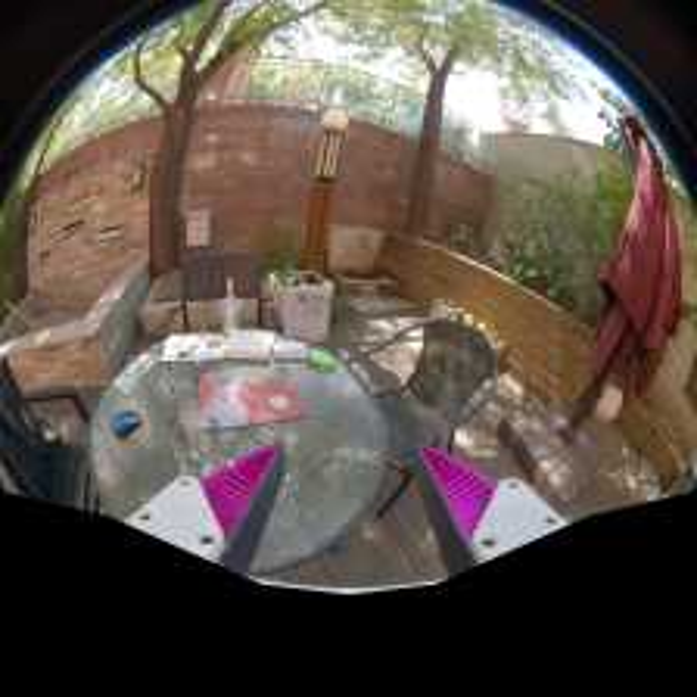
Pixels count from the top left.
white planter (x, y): (300, 303)
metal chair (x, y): (446, 368)
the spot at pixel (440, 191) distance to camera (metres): 4.0
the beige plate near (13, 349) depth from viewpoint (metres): can't see any beige plate
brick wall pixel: (219, 172)
